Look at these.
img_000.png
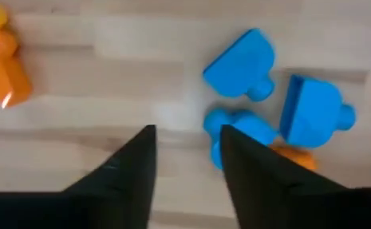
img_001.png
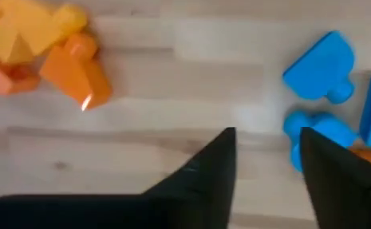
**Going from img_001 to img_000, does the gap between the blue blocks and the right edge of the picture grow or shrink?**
grow

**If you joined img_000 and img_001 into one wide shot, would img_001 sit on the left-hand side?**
yes

